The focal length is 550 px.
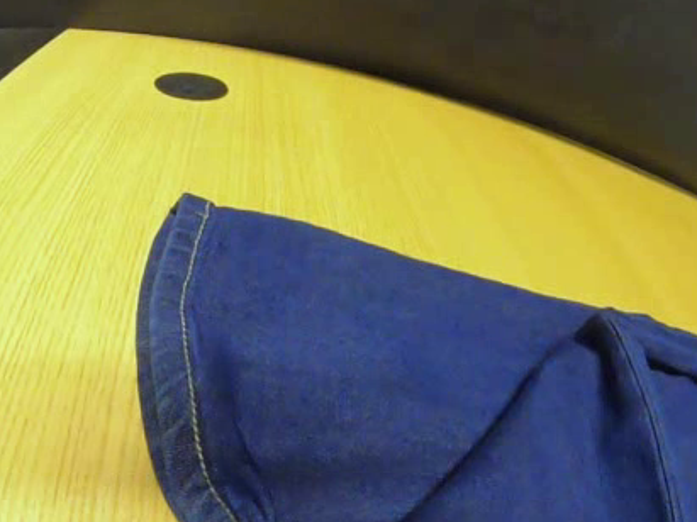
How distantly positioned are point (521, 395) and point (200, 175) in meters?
0.168

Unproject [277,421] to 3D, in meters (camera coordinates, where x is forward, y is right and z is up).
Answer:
(0.147, -0.020, -0.052)

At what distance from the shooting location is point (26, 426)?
121mm

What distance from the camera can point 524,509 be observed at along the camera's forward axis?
0.149 meters

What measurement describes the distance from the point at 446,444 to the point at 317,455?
0.141 feet

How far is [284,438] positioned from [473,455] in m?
0.061

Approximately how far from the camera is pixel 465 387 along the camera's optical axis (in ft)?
0.591

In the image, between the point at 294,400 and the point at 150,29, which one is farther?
the point at 150,29

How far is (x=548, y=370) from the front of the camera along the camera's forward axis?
198 millimetres

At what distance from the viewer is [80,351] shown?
14.5 cm

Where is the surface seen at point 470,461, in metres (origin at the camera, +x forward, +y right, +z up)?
(0.156, 0.040, -0.069)

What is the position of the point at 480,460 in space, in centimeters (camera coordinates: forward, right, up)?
(15.7, 4.4, -6.9)

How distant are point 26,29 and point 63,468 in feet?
1.179

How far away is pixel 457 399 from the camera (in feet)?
0.572

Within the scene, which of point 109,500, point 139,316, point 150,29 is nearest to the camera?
point 109,500

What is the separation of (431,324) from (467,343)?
16 mm

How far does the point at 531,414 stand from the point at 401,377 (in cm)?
5.2

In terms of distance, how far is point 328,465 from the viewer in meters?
0.141

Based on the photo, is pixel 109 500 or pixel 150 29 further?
pixel 150 29

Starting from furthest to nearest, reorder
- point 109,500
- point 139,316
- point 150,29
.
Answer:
point 150,29, point 139,316, point 109,500

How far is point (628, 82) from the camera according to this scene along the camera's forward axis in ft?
1.408

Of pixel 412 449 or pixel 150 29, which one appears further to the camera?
pixel 150 29

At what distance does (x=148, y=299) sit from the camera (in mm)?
166
